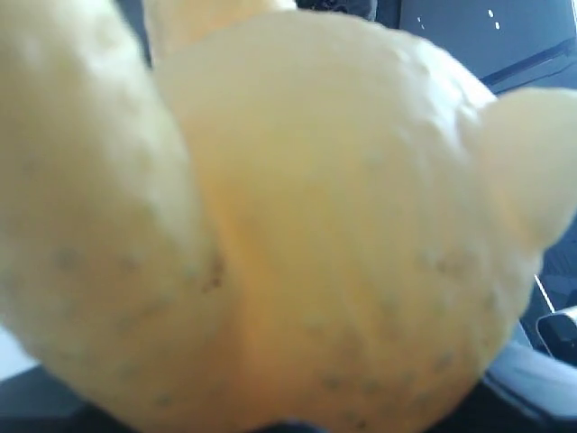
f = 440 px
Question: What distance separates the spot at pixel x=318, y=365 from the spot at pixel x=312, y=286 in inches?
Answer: 0.4 inches

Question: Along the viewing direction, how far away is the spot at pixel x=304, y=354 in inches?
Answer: 2.4 inches

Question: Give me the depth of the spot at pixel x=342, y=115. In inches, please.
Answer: 2.6 inches

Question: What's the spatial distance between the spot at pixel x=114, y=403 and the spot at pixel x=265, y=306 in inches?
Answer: 1.0 inches

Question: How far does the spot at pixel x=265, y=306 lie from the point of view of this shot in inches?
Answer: 2.5 inches

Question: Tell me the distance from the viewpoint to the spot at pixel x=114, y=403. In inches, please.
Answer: 2.4 inches

